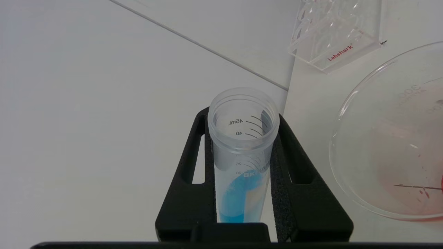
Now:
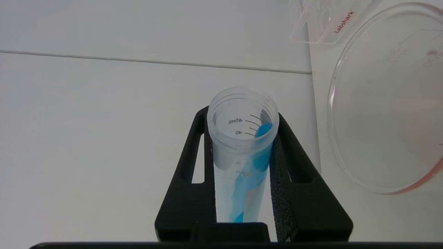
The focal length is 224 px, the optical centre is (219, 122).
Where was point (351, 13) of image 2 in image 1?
[350, 47]
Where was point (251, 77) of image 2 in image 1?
[234, 72]
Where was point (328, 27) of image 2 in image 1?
[325, 52]
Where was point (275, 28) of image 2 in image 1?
[269, 35]
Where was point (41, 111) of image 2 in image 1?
out of view
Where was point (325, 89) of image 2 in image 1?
[297, 108]
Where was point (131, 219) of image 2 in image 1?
[54, 178]
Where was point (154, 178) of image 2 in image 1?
[98, 140]
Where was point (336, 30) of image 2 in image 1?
[329, 58]
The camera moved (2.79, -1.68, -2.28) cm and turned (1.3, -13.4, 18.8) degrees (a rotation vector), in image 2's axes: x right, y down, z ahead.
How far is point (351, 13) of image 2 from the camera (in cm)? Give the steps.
In image 1: (350, 47)
Lens distortion: small
With the camera's turn undone = (350, 47) rotated by (-1.3, 13.4, -18.8) degrees = (391, -13)
Shift in x = 391 − 351 = 40 px
Pixels from centre = 391 − 219 = 172 px
Depth = (focal length × move right − pixels from centre × move ahead) ÷ shift = (224 × 2.79 − 172 × (-2.28)) ÷ 40 = (624.96 − (-392.16)) ÷ 40 = 1017.12 ÷ 40 = 25.4 cm
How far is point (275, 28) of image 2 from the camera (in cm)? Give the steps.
In image 1: (269, 35)
Lens distortion: small
With the camera's turn undone = (269, 35) rotated by (-1.3, 13.4, -18.8) degrees = (293, 14)
Shift in x = 293 − 275 = 18 px
Pixels from centre = 293 − 219 = 74 px
Depth = (focal length × move right − pixels from centre × move ahead) ÷ shift = (224 × 2.79 − 74 × (-2.28)) ÷ 18 = (624.96 − (-168.72)) ÷ 18 = 793.68 ÷ 18 = 44.1 cm
